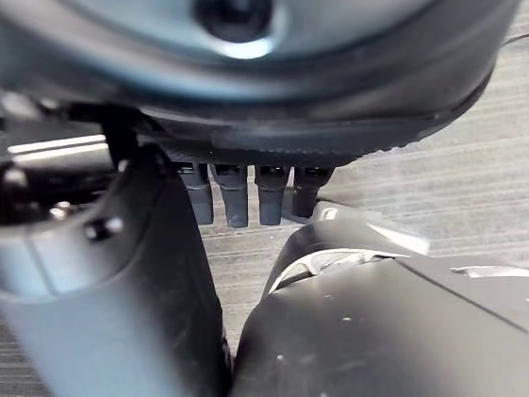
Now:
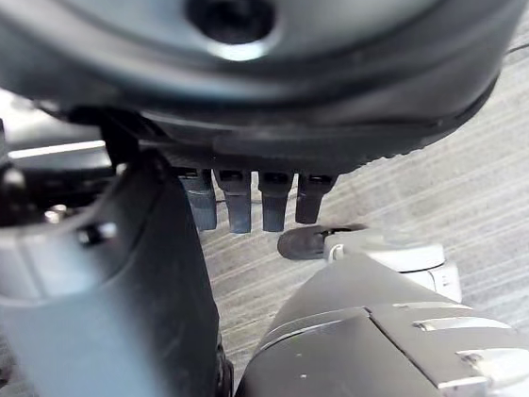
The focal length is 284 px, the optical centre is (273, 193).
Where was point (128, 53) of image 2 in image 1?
moved
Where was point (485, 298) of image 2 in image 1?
hidden
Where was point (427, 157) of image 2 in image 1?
hidden
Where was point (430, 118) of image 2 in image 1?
on the gripper
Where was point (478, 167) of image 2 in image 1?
[475, 143]
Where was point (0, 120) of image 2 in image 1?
moved
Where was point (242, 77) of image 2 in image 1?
moved
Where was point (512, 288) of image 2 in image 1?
[468, 261]
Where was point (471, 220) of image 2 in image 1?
[453, 191]
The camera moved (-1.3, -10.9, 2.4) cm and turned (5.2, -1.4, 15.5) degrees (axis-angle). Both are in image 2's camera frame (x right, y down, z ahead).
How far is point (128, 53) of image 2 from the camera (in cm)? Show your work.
Same point in image 1: it moved, so can't triangulate
Estimated depth ≈ 4.5 cm
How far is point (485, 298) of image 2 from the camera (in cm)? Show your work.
Same point in image 1: hidden, so can't triangulate
Estimated depth ≈ 58.1 cm
